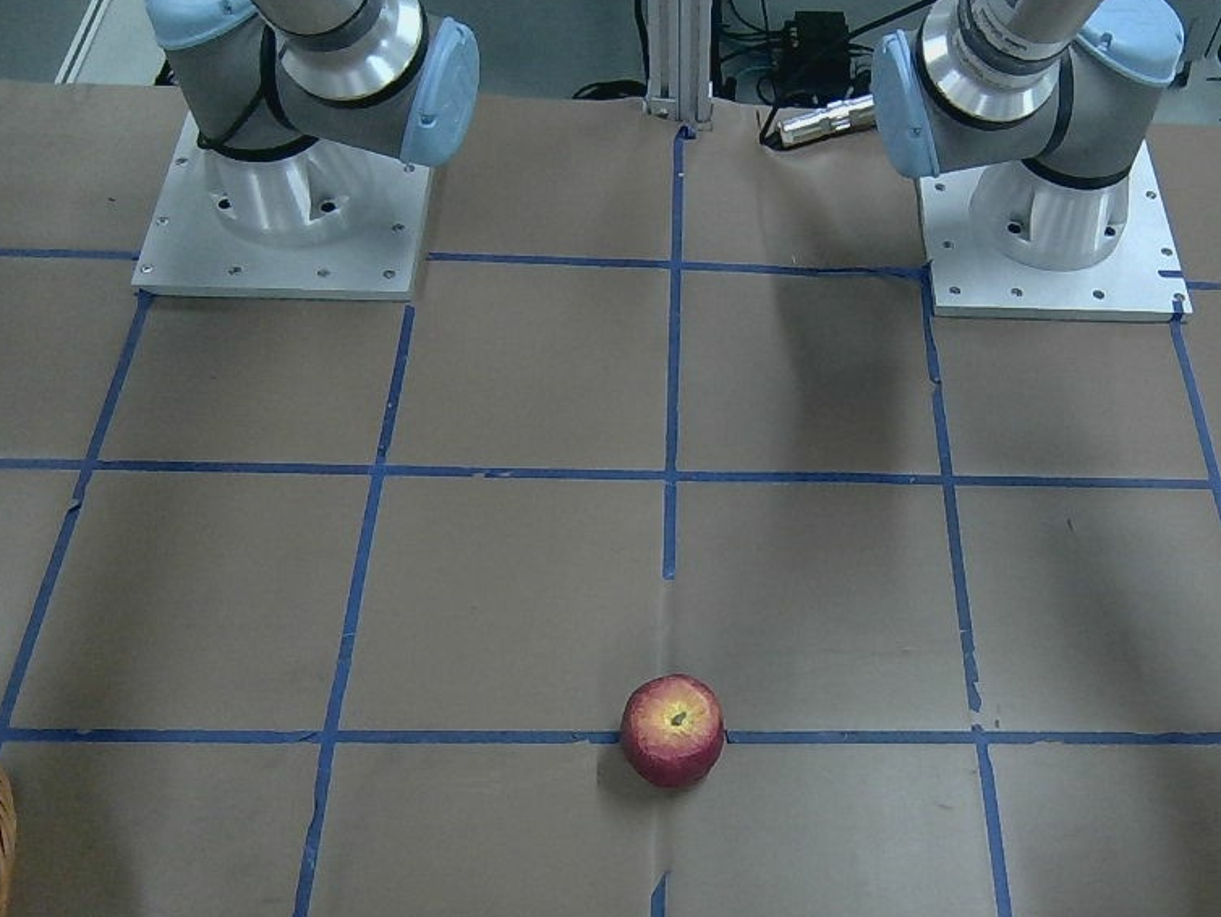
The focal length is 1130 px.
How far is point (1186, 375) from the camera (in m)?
1.052
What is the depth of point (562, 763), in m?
0.838
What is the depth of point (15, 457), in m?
0.945
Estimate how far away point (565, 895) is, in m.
0.793
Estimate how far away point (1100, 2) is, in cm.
76.4
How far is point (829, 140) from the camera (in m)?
1.171
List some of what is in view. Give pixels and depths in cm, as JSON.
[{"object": "aluminium frame post", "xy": [679, 13], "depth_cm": 109.2}]
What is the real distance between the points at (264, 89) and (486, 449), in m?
0.333
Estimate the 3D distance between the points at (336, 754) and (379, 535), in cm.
19.1
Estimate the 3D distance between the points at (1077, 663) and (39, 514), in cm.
85.0
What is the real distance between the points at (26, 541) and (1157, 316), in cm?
101.2
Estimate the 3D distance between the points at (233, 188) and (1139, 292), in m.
0.852
